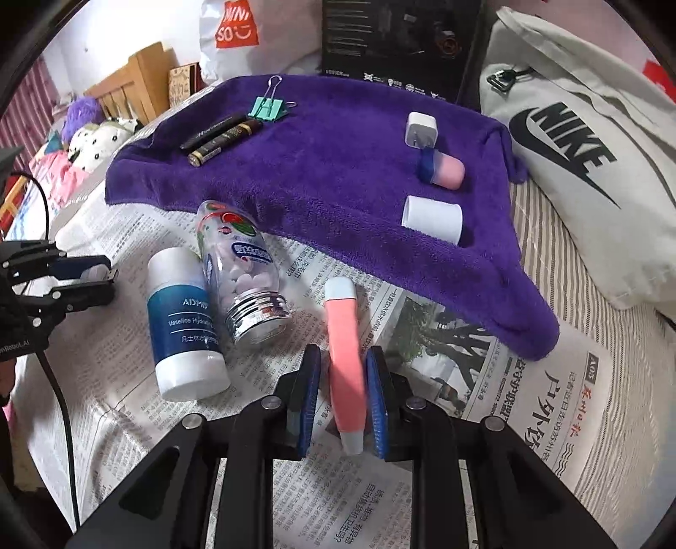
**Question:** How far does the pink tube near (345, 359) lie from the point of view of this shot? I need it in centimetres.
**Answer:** 11.5

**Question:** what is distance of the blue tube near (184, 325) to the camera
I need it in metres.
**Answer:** 0.096

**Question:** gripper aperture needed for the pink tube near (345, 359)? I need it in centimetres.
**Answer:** 1.5

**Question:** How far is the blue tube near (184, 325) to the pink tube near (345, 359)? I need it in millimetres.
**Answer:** 74

